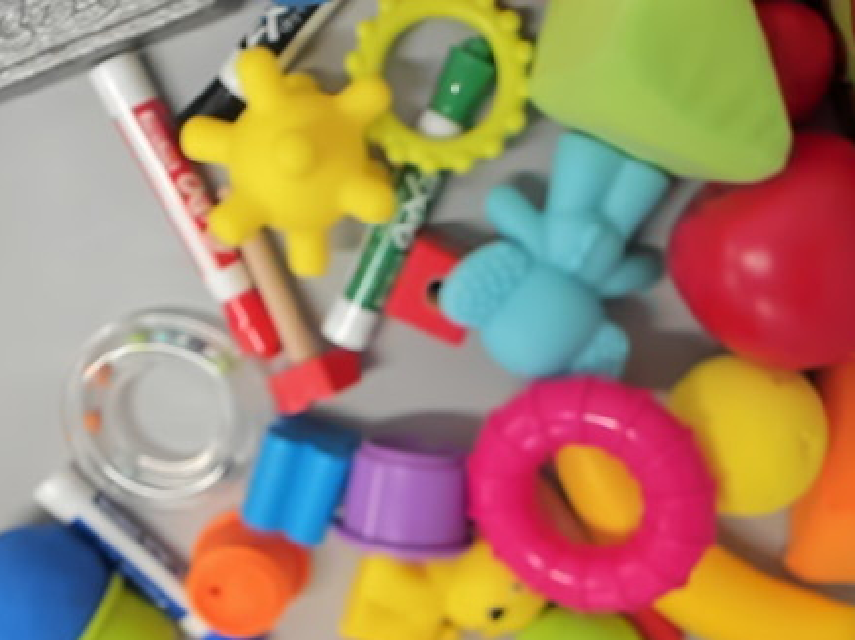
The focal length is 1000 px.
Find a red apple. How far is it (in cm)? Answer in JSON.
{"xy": [789, 249], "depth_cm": 32.6}
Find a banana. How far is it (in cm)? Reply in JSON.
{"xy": [753, 613], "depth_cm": 41.2}
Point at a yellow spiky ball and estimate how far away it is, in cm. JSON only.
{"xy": [290, 156], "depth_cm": 32.3}
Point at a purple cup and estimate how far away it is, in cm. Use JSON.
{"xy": [402, 497], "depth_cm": 38.3}
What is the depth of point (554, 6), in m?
0.34
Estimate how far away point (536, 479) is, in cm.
39.1
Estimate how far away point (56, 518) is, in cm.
44.1
